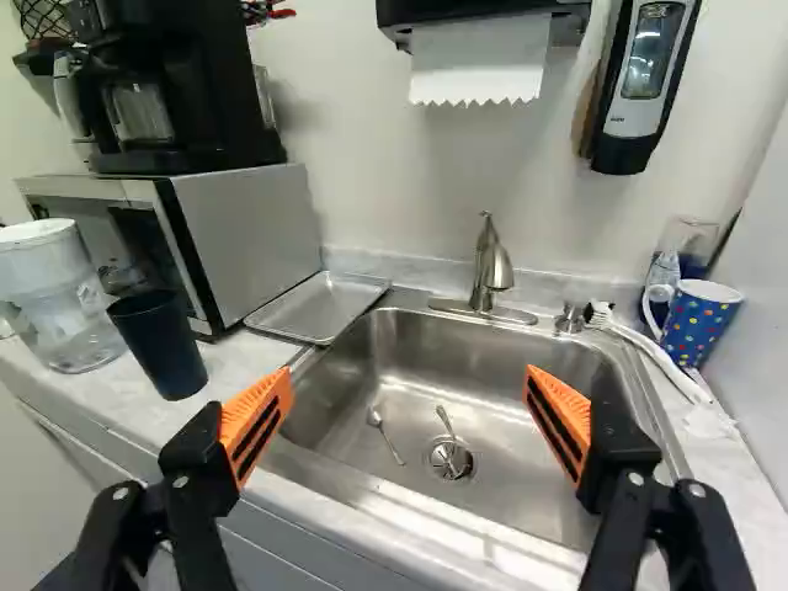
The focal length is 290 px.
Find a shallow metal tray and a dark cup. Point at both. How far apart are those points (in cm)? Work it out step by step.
Shallow metal tray: at (321, 307), depth ≈ 73.3 cm
Dark cup: at (149, 319), depth ≈ 40.4 cm
Difference in the image plane ≈ 15.1 cm
Depth difference = 73.3 − 40.4 = 32.9 cm
Total distance = √(difference in the image plane² + depth difference²) = √(15.1² + 32.9²) = 36.2 cm
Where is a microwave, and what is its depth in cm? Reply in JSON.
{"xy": [228, 239], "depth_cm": 57.2}
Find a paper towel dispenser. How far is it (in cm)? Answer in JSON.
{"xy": [398, 17], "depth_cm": 40.8}
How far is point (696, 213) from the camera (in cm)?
55.6
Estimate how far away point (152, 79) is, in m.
0.524
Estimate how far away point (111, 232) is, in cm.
53.6
